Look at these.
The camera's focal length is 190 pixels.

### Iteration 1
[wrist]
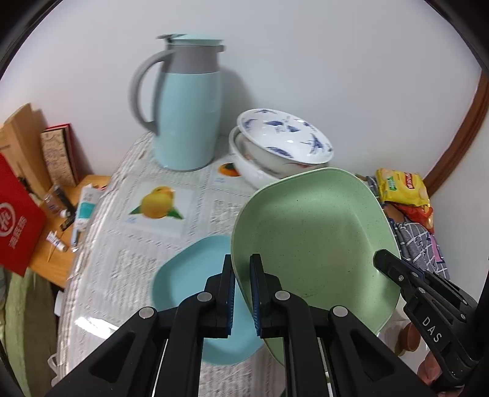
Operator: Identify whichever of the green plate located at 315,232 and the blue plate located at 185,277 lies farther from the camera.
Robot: blue plate
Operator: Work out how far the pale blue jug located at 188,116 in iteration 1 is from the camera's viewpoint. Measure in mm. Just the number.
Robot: 250
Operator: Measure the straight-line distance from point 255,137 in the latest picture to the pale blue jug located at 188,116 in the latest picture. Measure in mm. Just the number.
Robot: 153

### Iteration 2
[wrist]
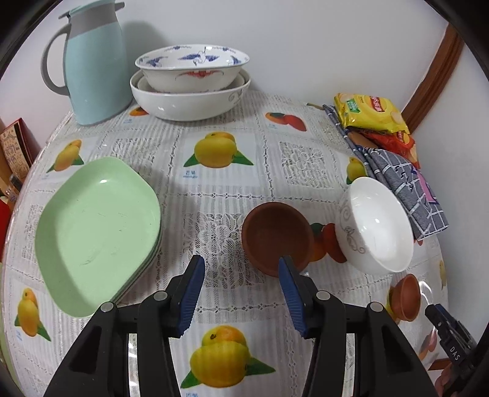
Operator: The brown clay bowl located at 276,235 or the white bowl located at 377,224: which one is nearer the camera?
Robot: brown clay bowl
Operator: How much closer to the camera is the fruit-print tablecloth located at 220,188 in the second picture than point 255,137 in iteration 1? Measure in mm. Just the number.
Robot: 145
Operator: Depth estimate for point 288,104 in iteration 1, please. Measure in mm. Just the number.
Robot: 355
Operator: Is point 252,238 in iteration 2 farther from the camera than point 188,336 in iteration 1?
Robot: yes
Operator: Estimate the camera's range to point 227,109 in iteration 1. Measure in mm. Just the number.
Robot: 371
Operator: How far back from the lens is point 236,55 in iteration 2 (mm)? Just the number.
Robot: 243
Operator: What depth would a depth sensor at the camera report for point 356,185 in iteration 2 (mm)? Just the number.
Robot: 188
